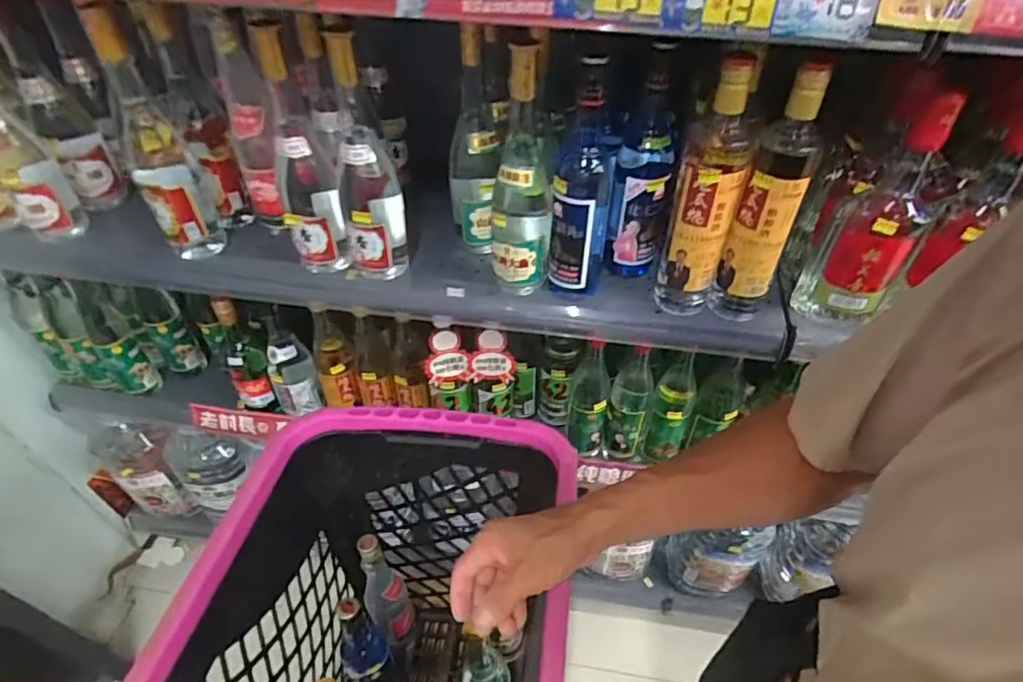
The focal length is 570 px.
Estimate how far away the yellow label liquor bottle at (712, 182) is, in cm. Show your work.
Edge pixels: (742, 50), (676, 314)
Physical span ≈ 29.0 cm
Span in pixels = sqrt((742 - 676)^2 + (314 - 50)^2) = 272 px
Distance = focal length * physical span / span in pixels = 570 * 29.0 / 272 = 60.8 cm
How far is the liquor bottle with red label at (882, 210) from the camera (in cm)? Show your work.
Edge pixels: (962, 89), (821, 317)
Physical span ≈ 28.2 cm
Span in pixels = sqrt((962 - 821)^2 + (317 - 89)^2) = 268 px
Distance = focal length * physical span / span in pixels = 570 * 28.2 / 268 = 60.0 cm
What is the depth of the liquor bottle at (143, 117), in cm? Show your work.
Edge pixels: (79, 7), (217, 255)
Physical span ≈ 33.3 cm
Span in pixels = sqrt((217 - 79)^2 + (255 - 7)^2) = 284 px
Distance = focal length * physical span / span in pixels = 570 * 33.3 / 284 = 66.8 cm
